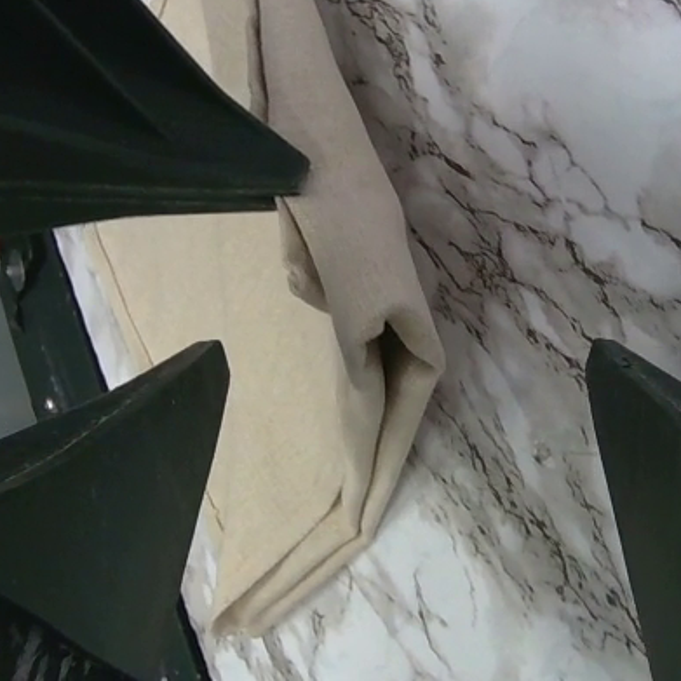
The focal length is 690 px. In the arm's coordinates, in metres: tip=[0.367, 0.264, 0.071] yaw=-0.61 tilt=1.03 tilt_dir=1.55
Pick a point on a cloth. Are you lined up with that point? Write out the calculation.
Cloth: pixel (309, 289)
Spot straight below the gripper: (542, 326)
Error right in the image ≈ -0.031 m
Error up in the image ≈ 0.013 m
Image right, in the arm's axes = (cos(yaw), sin(yaw)) = (cos(-0.61), sin(-0.61)) = (0.820, -0.573)
Image up, in the arm's axes = (-sin(yaw), cos(yaw)) = (0.573, 0.820)
Move = error right * image right + error up * image up = -0.031 * (0.820, -0.573) + 0.013 * (0.573, 0.820) = (-0.018, 0.028) m
New position = tip + move = (0.367, 0.264) + (-0.018, 0.028) = (0.349, 0.292) m
Distance to move = sqrt((-0.018)^2 + 0.028^2) = 0.033 m
Lined up (within 0.02 m)? 0.033 >= 0.02, so no
